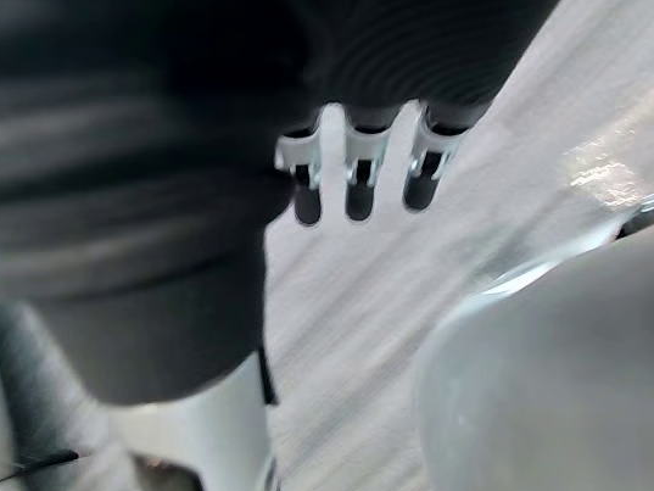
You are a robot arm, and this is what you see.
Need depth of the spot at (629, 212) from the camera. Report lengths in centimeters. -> 47.4 centimeters
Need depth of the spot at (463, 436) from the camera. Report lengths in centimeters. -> 19.2 centimeters
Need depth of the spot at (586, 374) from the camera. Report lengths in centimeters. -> 14.5 centimeters
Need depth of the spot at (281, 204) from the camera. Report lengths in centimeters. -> 6.2 centimeters
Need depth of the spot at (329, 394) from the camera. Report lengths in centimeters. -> 62.9 centimeters
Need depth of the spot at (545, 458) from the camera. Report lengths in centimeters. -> 20.4 centimeters
